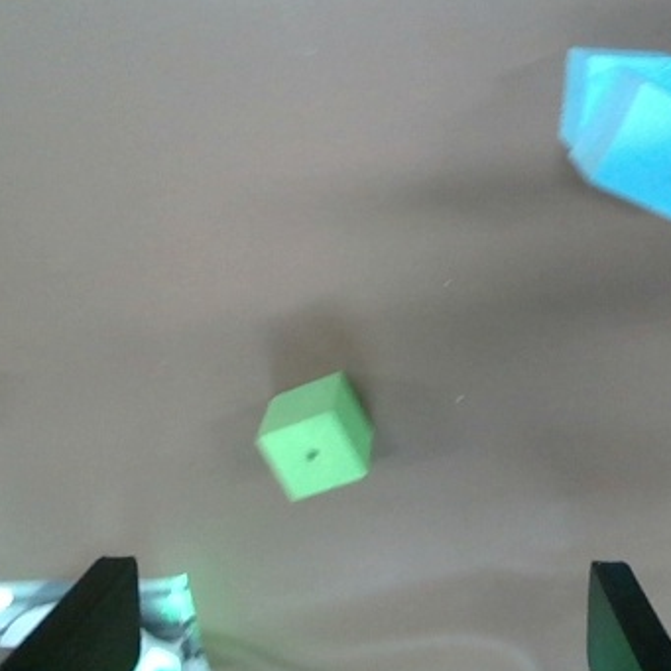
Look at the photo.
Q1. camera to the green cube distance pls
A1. roughly 54.6 cm

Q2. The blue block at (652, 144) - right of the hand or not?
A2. yes

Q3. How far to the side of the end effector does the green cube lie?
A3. 6.2 cm to the left

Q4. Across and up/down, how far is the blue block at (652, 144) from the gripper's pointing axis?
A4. 13.7 cm to the right, then 11.8 cm up

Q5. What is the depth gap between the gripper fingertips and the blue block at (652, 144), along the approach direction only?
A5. roughly 25.6 cm

